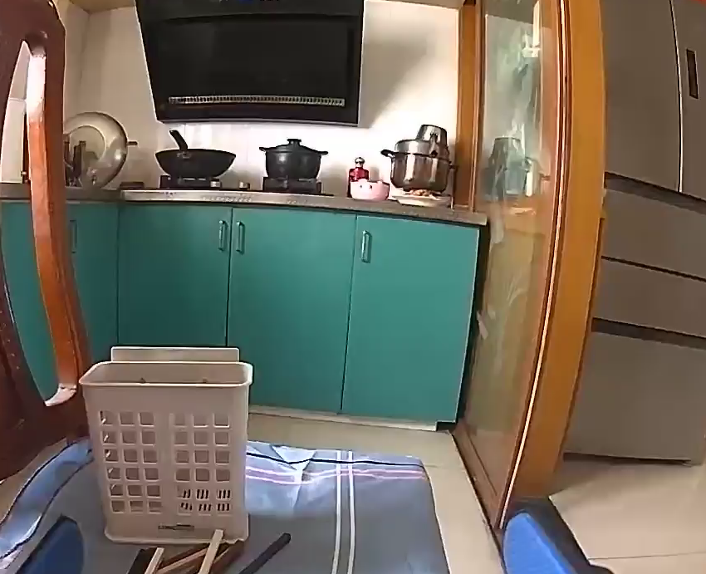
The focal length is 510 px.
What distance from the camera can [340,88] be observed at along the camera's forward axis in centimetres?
198.3

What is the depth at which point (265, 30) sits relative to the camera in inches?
71.62

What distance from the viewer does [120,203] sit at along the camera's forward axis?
1.66 meters

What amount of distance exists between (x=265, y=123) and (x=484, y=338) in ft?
4.11

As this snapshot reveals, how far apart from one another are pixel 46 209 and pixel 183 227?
123.8 centimetres

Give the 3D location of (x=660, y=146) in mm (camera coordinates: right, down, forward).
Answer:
(1033, -509, 1451)

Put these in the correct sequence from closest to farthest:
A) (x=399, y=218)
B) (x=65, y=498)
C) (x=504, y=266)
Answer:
(x=65, y=498), (x=504, y=266), (x=399, y=218)

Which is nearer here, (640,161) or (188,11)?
(640,161)

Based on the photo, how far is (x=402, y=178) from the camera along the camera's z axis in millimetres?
2004

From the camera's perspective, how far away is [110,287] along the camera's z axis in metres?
1.64

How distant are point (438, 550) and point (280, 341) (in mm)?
1369

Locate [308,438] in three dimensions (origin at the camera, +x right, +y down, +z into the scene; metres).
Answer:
(-0.142, 0.489, 1.605)

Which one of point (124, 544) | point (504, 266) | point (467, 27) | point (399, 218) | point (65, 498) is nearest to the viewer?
point (124, 544)

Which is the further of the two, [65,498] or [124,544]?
[65,498]

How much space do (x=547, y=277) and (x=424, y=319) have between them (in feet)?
2.15

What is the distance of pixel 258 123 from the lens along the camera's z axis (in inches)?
81.67

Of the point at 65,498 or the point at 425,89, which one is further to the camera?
the point at 425,89

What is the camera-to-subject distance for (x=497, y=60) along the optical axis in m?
1.66

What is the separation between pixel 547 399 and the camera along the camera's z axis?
118.8 cm

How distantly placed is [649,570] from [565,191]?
930 mm

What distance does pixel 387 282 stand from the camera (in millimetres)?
1690

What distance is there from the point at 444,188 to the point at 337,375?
867 mm

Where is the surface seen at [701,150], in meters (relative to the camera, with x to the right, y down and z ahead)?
(1.215, -0.525, 1.439)
